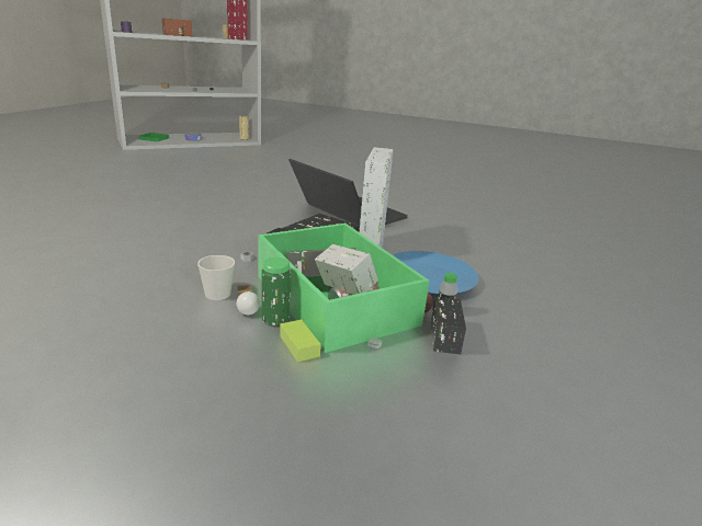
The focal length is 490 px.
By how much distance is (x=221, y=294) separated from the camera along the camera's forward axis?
118.4 cm

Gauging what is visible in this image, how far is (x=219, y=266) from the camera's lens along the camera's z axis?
4.017 feet

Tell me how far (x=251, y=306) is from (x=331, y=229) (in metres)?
0.361

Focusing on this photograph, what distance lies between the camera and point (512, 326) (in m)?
1.184

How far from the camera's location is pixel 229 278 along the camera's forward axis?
118.0 centimetres

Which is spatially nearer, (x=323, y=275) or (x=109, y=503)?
(x=109, y=503)

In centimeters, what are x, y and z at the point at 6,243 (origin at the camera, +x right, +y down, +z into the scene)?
(-97.1, -5.4, 138.3)

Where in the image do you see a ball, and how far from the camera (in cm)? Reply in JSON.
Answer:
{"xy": [248, 302], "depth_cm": 111.0}

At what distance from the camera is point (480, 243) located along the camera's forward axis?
5.421 feet

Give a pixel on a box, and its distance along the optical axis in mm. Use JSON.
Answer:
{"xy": [299, 340], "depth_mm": 1007}

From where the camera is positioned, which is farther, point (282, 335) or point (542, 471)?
point (282, 335)

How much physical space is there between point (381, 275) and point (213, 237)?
1.934 feet

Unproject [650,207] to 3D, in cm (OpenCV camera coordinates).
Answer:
(134.4, -24.8, 220.1)

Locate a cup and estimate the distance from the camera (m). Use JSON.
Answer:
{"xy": [216, 278], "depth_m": 1.155}

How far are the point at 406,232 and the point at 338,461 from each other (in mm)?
1033

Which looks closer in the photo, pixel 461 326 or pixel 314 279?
pixel 461 326

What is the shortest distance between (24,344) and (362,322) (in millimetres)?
679

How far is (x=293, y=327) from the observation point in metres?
1.049

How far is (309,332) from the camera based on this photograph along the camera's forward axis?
1.035m

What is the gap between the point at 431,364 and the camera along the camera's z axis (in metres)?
1.020
